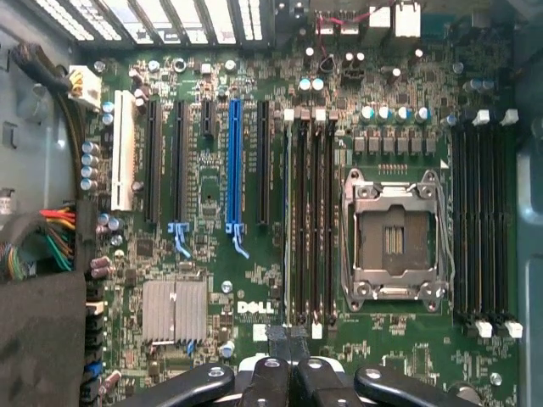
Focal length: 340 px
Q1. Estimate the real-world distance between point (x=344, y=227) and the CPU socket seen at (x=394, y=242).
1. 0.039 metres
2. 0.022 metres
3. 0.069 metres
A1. 1

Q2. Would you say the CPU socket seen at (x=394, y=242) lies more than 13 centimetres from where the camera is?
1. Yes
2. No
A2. 1

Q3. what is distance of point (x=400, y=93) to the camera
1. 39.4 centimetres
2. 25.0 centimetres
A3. 2

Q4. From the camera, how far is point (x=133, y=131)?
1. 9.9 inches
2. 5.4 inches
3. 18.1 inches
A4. 1

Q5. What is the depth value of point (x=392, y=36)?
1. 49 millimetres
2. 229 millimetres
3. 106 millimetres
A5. 2

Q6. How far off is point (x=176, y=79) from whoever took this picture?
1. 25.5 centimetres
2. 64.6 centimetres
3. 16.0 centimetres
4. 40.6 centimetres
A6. 1

